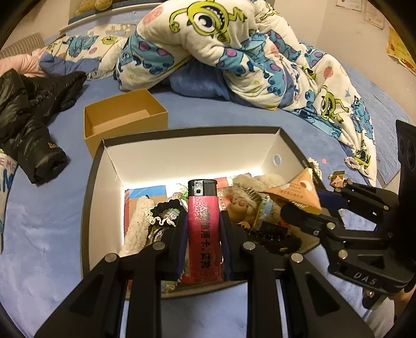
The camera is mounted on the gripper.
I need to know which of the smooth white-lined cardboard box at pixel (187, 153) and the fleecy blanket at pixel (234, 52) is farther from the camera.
fleecy blanket
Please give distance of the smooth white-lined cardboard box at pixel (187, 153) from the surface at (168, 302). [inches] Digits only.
9.3
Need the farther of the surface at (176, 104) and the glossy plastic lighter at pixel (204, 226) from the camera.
surface at (176, 104)
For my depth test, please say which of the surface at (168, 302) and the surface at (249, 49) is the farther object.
surface at (249, 49)
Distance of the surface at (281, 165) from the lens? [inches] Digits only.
10.9
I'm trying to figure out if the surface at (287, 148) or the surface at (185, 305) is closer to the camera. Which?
surface at (185, 305)
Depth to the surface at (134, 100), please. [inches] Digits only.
16.2
